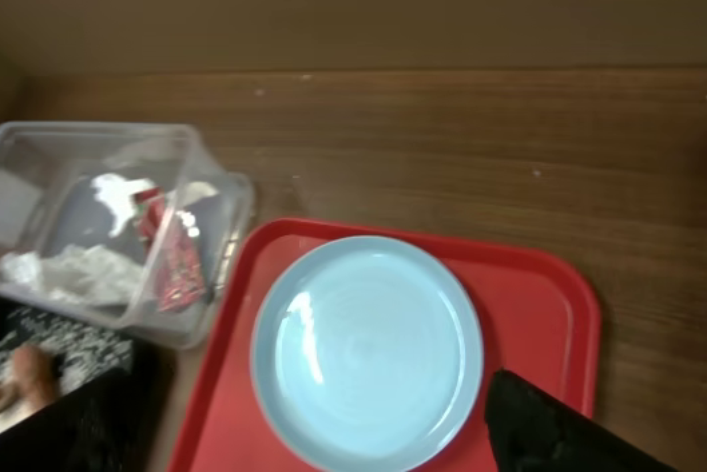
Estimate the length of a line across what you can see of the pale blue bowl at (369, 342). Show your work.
True size ≈ 18.5 cm
Edges: (251, 354), (481, 354)
Apparent size = 481 - 251 = 230 px
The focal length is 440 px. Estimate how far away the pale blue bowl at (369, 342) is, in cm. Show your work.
Depth = focal length · true size / apparent size = 440 · 18.5 / 230 = 35.4 cm
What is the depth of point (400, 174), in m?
0.407
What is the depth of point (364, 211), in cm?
40.7
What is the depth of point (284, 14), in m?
0.423
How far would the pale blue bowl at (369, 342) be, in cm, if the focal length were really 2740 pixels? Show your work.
Depth = focal length · true size / apparent size = 2740 · 18.5 / 230 = 220.4 cm
